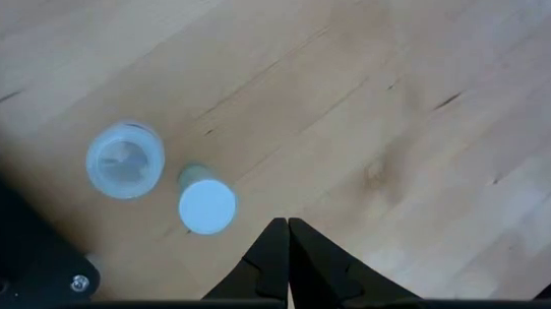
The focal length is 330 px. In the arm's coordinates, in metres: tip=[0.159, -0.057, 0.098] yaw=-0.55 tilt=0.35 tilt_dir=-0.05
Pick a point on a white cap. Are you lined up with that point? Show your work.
White cap: at (206, 200)
Where the gripper would land: (241, 199)
Error right in the picture ≈ -0.017 m
Error up in the picture ≈ 0.000 m
Picture right, in the arm's axes = (cos(yaw), sin(yaw)) = (cos(-0.55), sin(-0.55)) = (0.853, -0.523)
Picture up, in the arm's axes = (-sin(yaw), cos(yaw)) = (0.523, 0.853)
Move = error right × picture right + error up × picture up = -0.017 × (0.853, -0.523) + 0.000 × (0.523, 0.853) = (-0.015, 0.009) m
Target = tip + move = (0.159, -0.057) + (-0.015, 0.009) = (0.144, -0.048) m
Length of the move = √((-0.015)² + 0.009²) = 0.017 m
Lined up (within 0.02 m)? 0.017 < 0.02, so yes
